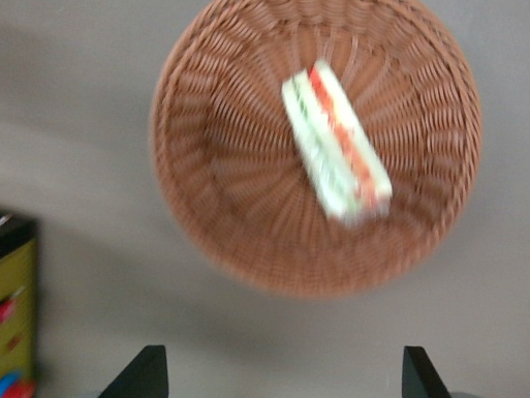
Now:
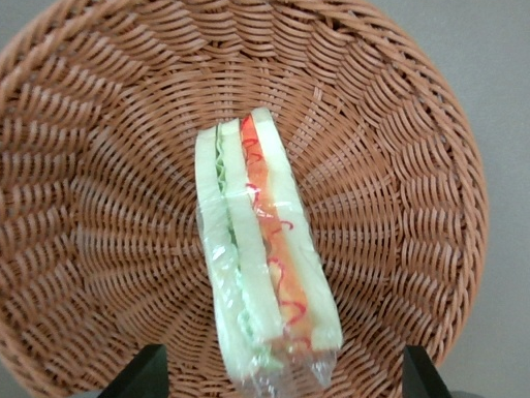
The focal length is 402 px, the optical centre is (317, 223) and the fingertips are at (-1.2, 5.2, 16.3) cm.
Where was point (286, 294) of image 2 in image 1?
[357, 169]
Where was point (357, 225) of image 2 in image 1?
[394, 129]
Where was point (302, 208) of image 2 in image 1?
[357, 121]
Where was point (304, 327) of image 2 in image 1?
[370, 185]
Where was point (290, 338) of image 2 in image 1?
[363, 191]
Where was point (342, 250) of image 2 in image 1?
[386, 148]
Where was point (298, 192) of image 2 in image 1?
[353, 112]
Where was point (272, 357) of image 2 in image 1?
[356, 201]
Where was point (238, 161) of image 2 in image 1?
[312, 98]
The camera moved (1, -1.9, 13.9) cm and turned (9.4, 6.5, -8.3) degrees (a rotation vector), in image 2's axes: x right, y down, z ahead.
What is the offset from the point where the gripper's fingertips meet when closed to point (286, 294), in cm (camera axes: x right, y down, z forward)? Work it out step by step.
In image 1: (357, 169)
Lens distortion: small
Without the rotation = (357, 169) rotated by (-9.4, -6.5, 8.3) degrees = (314, 238)
Disparity in y = 238 − 294 = -56 px
Pixels from centre = 238 − 223 = 15 px
Depth = (focal length × move down − pixels from centre × move ahead) ÷ disparity = (402 × (-1.9) − 15 × 13.9) ÷ (-56) = (-763.8 − 208.5) ÷ (-56) = -972.3 ÷ (-56) = 17.4 cm
Right of the camera = (x − centre x) × depth ÷ focal length = (286 − 317) × 17.4 ÷ 402 = -1.3 cm
Down from the camera = (y − centre y) × depth ÷ focal length = (294 − 223) × 17.4 ÷ 402 = 3.1 cm
From the fingertips = (right, down, depth) − fingertips = (-1.3, 3.1, 17.4) − (-1.2, 5.2, 16.3) = (-0.1, -2.1, 1.1) cm
Between the fingers? no
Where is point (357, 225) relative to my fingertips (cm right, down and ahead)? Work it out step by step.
In image 1: (394, 129)
Lens distortion: small, but there's too little parallax to triangulate reliably
Estimated depth ≈ 26.7 cm
Right of the camera = (x − centre x) × depth ÷ focal length = (357 − 317) × 26.7 ÷ 402 = 2.7 cm
Down from the camera = (y − centre y) × depth ÷ focal length = (225 − 223) × 26.7 ÷ 402 = 0.1 cm
From the fingertips = (right, down, depth) − fingertips = (2.7, 0.1, 26.7) − (-1.2, 5.2, 16.3) = (3.9, -5.1, 10.4) cm
Between the fingers? no
